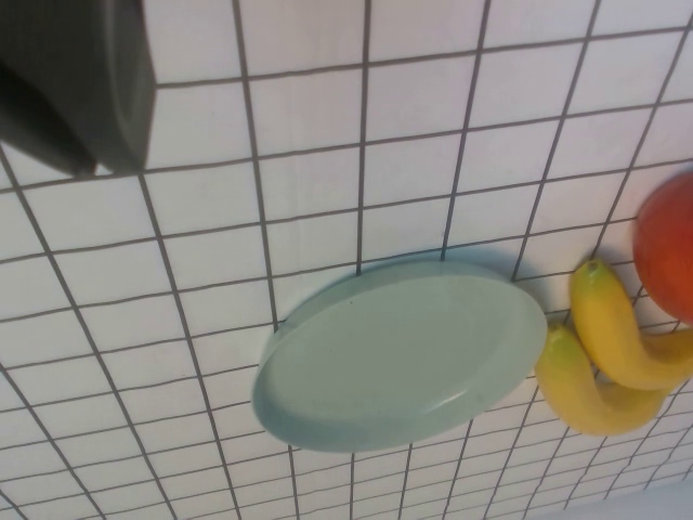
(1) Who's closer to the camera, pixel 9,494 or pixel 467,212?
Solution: Pixel 467,212.
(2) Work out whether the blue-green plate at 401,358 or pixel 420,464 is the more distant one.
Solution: Pixel 420,464.
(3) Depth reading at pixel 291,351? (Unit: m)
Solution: 0.407 meters.
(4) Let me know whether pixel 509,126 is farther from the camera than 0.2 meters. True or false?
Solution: True.
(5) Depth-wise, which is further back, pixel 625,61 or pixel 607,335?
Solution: Pixel 607,335.
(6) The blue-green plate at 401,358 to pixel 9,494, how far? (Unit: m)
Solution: 0.305 meters.
